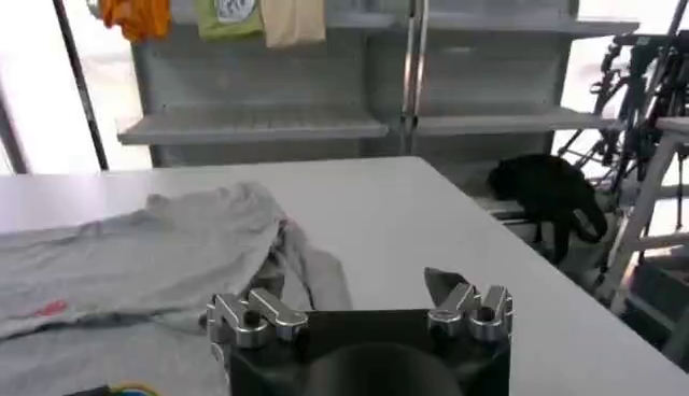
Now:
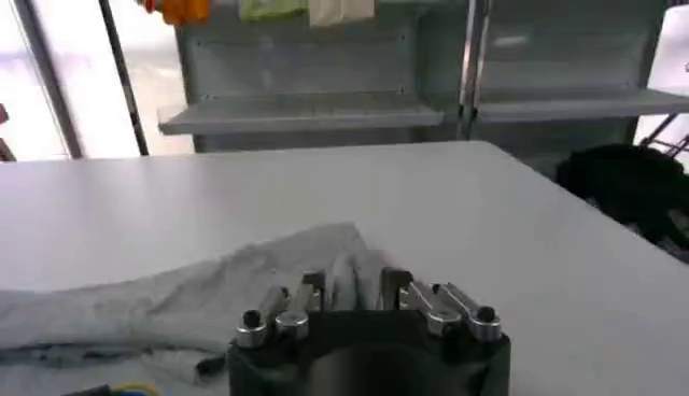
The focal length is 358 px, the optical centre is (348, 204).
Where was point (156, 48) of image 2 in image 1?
[108, 58]
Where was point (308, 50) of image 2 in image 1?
[263, 64]
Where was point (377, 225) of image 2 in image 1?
[325, 226]
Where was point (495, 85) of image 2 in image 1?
[433, 101]
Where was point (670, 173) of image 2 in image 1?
[575, 178]
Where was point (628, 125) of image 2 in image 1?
[546, 137]
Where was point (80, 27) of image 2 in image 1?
[22, 32]
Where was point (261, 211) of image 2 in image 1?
[231, 217]
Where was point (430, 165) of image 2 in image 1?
[370, 176]
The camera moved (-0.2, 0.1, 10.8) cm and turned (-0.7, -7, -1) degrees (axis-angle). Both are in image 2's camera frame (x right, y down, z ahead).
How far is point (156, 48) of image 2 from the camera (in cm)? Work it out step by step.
Match in image 1: (108, 58)
Lens distortion: small
Corrected for the turn = (108, 58) rotated by (0.7, 7, 1) degrees = (168, 60)
Shift in x = 168 - 156 = 12 px
Pixels from centre = 168 - 348 = -180 px
Depth = (focal length × move right - pixels from centre × move ahead) / shift = (358 × (-0.2) - (-180) × 10.8) / 12 = (-71.6 - (-1944)) / 12 = 1872.4 / 12 = 156.0 cm
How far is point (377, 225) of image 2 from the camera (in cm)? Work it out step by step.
Match in image 1: (325, 226)
Lens distortion: small
Corrected for the turn = (325, 226) rotated by (0.7, 7, 1) degrees = (368, 222)
Shift in x = 368 - 377 = -9 px, too small to triangulate
Depth by eye ≈ 37.7 cm
